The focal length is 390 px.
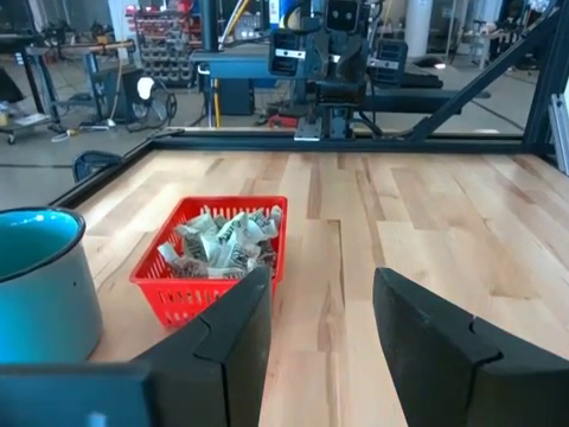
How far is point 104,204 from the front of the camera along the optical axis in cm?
45.0

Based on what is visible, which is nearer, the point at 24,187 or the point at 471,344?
the point at 471,344

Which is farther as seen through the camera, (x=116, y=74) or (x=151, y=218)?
(x=116, y=74)

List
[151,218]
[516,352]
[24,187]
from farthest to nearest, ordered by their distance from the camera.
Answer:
[24,187]
[151,218]
[516,352]

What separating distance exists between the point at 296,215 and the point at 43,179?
245.0 cm

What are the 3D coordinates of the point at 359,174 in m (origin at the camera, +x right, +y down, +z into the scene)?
(0.089, -0.045, 0.454)

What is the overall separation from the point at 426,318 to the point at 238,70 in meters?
1.024

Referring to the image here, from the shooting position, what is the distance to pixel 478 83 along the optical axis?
0.589 metres

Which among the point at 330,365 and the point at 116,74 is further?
the point at 116,74

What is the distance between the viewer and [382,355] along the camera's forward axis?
23.6cm

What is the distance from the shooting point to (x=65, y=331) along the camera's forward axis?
0.862 feet

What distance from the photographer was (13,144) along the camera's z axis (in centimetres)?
281.9

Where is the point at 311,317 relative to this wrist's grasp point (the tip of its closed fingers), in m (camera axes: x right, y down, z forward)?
(0.007, 0.051, 0.155)

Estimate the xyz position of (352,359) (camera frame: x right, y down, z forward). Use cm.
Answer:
(4.2, 9.0, 23.4)

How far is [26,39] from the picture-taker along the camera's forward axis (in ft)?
10.154

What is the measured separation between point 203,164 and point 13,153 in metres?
2.791

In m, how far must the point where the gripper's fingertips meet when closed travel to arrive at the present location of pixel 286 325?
0.160

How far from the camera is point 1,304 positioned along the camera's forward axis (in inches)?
9.12

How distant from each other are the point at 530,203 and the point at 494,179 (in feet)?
0.209

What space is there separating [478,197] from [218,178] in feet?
1.012

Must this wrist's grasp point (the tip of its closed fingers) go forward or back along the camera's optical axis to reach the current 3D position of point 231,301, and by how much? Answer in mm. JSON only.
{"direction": "back", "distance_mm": 28}

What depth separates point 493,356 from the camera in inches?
2.32

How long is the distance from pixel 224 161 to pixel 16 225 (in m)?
0.285

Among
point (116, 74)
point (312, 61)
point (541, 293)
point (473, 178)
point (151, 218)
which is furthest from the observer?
point (116, 74)

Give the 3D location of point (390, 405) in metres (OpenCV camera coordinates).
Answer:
(0.059, 0.106, 0.209)

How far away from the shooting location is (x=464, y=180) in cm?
45.5

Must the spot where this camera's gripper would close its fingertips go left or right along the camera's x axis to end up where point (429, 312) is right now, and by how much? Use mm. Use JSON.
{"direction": "right", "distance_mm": 18}
